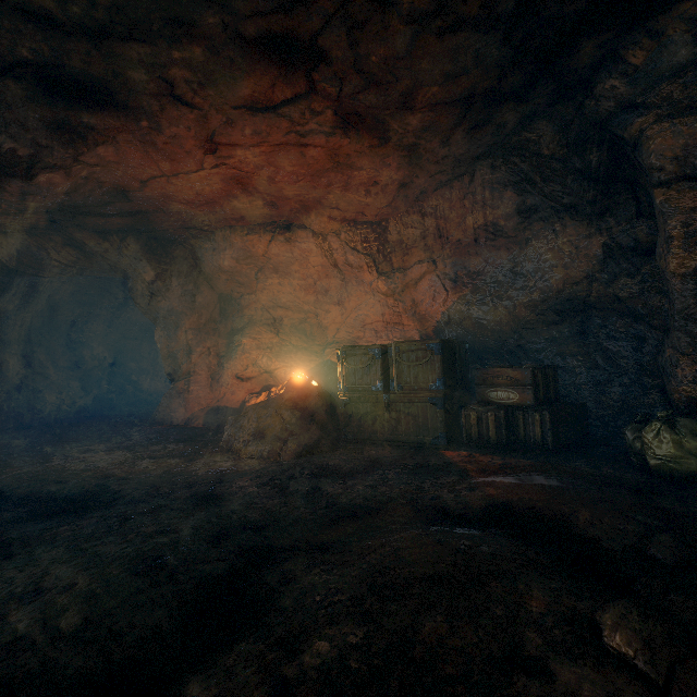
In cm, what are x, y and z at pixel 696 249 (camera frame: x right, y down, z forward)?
(386, -109, 387)

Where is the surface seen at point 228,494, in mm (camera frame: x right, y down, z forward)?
(-1469, 1788, 4254)

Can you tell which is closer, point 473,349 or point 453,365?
point 453,365

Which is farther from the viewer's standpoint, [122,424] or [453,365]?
[122,424]

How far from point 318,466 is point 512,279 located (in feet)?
18.2

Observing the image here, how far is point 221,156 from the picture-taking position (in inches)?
220

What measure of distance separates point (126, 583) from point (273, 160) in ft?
19.1

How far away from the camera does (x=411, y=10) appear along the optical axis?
3.36 m

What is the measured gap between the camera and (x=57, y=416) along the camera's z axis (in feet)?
39.4

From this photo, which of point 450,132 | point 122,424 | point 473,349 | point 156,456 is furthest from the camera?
point 122,424

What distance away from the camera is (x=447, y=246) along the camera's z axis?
329 inches

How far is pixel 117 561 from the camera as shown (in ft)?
9.19

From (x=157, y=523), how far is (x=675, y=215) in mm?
6673

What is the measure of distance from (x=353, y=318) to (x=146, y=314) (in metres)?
6.25

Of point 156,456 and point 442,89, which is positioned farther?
point 156,456

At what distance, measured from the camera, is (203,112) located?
4.58 metres

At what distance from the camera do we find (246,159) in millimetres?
5727

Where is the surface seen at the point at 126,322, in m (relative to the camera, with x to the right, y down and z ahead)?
(-10.04, -1.16, 15.78)

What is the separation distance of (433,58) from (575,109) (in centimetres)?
254

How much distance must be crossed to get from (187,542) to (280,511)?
37.4 inches

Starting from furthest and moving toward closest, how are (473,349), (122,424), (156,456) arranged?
(122,424)
(473,349)
(156,456)

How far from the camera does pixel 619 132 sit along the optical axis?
4664 mm

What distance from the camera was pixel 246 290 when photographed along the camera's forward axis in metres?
10.3
